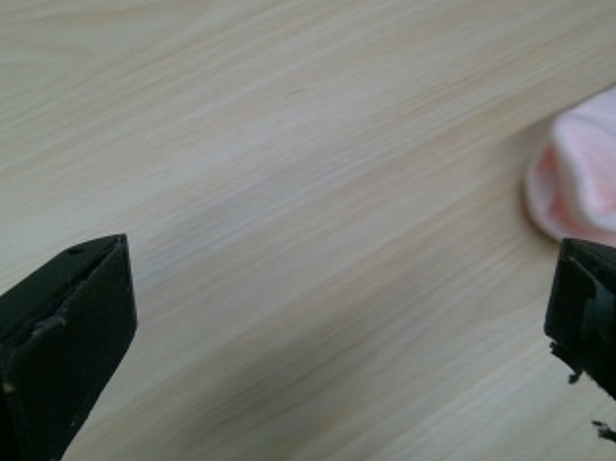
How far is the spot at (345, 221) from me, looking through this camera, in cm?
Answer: About 15.9 cm.
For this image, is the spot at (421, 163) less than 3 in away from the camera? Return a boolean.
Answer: false
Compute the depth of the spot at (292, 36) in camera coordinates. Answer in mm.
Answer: I'd say 187 mm.
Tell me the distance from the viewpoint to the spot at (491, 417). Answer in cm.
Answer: It's about 14.1 cm away.
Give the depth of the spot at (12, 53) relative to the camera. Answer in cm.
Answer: I'd say 16.7 cm.
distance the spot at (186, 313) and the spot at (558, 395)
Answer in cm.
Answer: Just about 13.1 cm.
